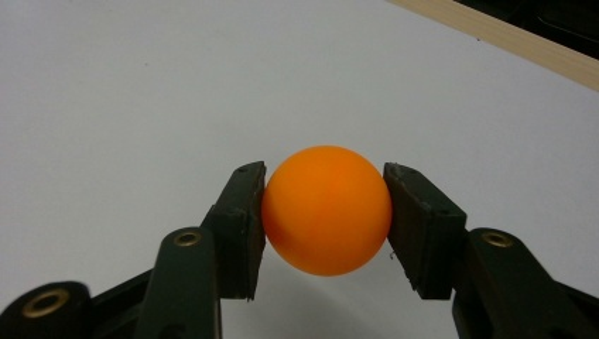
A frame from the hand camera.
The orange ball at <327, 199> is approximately 3.7 cm in width.
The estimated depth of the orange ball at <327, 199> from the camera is 8.2 cm.
